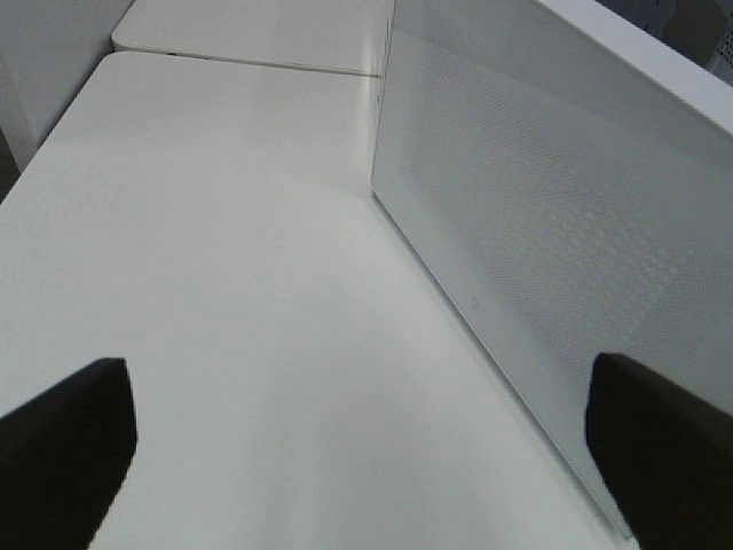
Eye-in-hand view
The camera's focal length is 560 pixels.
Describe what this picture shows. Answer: A gripper's two dark fingertips point over an empty white tabletop, with a grey perforated panel standing along the right side.
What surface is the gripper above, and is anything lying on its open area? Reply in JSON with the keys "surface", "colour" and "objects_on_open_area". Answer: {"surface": "smooth tabletop", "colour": "white", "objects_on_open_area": false}
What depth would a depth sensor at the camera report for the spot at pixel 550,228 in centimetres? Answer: 33.1 centimeters
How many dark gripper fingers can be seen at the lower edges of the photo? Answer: Two
